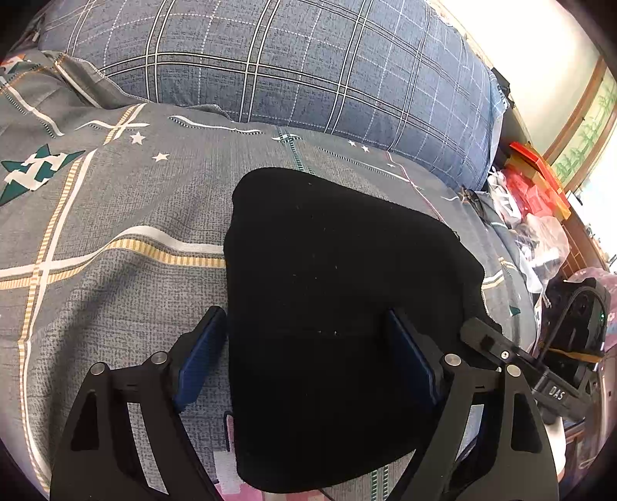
the pillow at pixel (289, 69) range from camera (centimetres): 28.3
estimated 3D distance, the bed at pixel (116, 293) to the pillow at pixel (289, 69) (centimetres): 36.3
the bed at pixel (116, 293) observed depth (centimetres): 9.2
point (433, 165)-point (340, 411) closer to camera: point (340, 411)
greater camera distance (point (255, 382), point (274, 118)): point (274, 118)
point (387, 430) depth estimate (centimetres): 8.8
depth at point (388, 352) (centimetres): 11.0
measured depth of point (279, 280) (centimetres): 11.6
